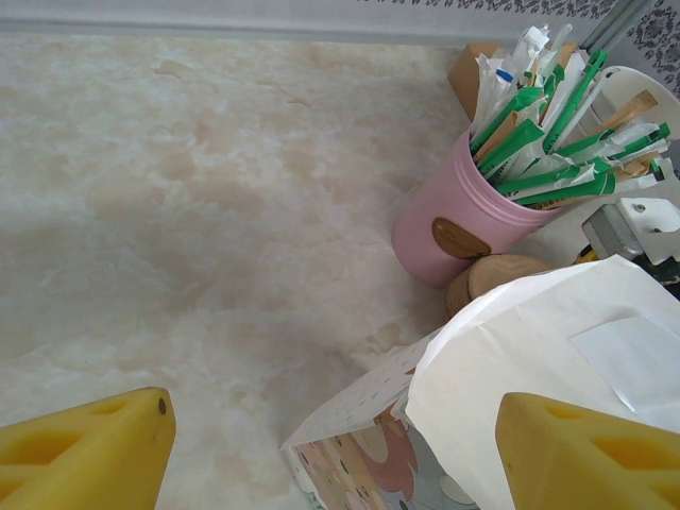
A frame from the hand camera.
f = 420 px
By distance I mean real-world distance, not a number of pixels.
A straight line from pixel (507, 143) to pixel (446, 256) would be 142 mm long.
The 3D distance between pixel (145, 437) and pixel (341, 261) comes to 358 mm.
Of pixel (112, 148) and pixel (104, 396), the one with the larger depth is pixel (112, 148).
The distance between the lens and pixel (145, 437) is 81 mm.
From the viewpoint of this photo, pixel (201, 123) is 468 mm away.
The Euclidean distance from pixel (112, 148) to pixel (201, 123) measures 97 mm.
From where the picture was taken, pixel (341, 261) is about 435 mm away.
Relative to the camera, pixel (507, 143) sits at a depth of 278 mm.
